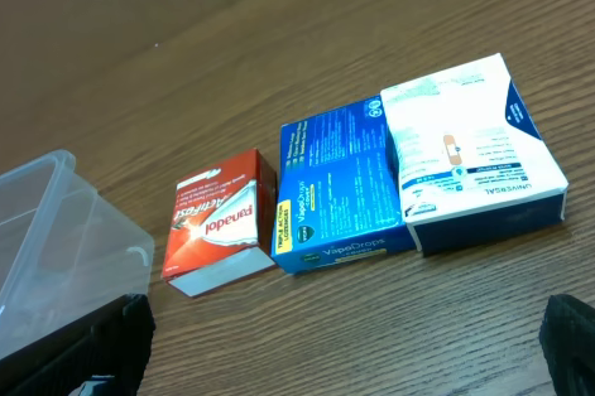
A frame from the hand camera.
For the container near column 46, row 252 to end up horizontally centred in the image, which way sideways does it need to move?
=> right
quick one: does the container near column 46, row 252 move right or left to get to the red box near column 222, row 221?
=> right
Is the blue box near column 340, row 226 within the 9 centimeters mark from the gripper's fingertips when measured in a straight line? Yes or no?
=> No.
